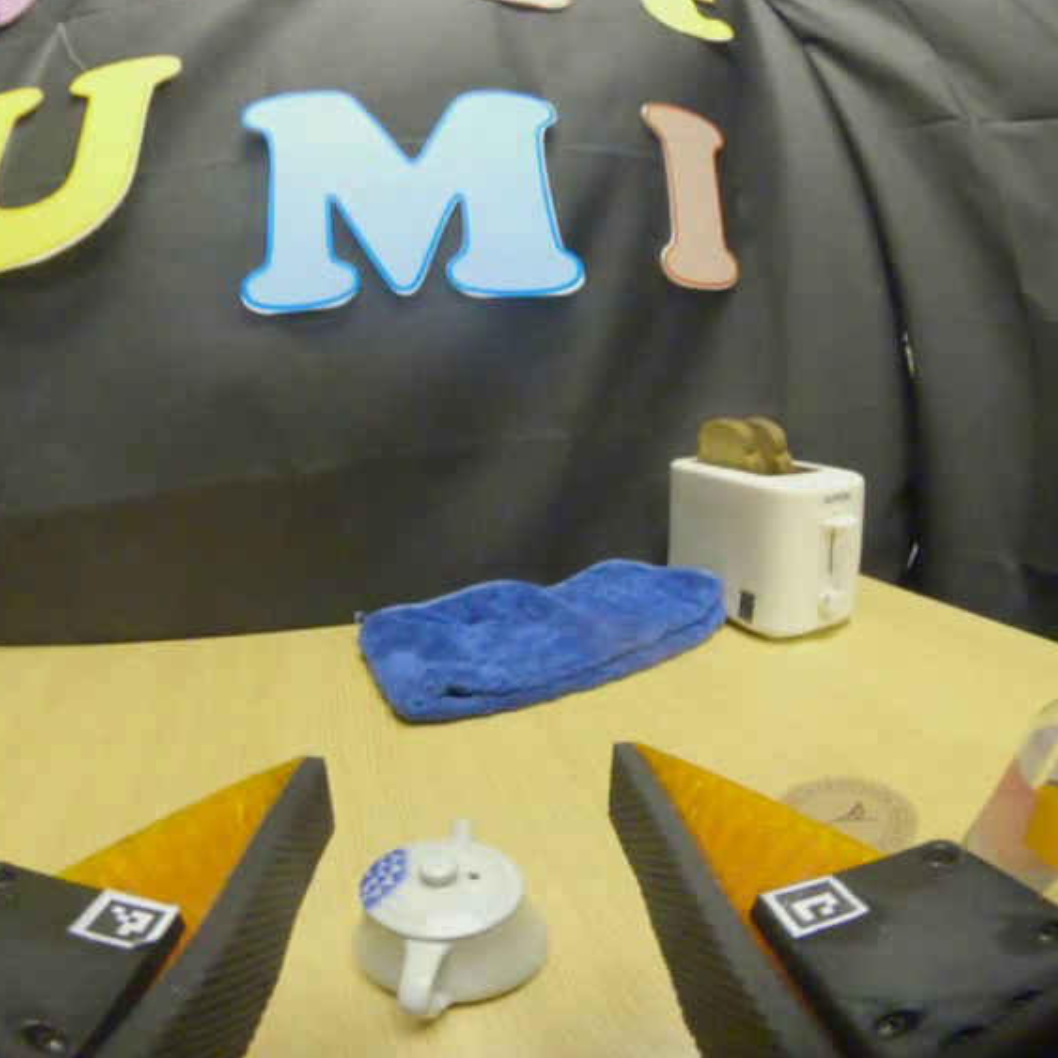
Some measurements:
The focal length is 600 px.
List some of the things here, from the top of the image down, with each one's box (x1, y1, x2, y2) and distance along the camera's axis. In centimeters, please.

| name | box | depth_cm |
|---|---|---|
| blue letter M | [241, 90, 584, 314] | 57.9 |
| brown letter I | [641, 103, 739, 289] | 66.9 |
| white toaster | [669, 459, 864, 637] | 47.6 |
| blue towel | [357, 560, 725, 722] | 52.6 |
| round coaster | [780, 776, 915, 853] | 24.8 |

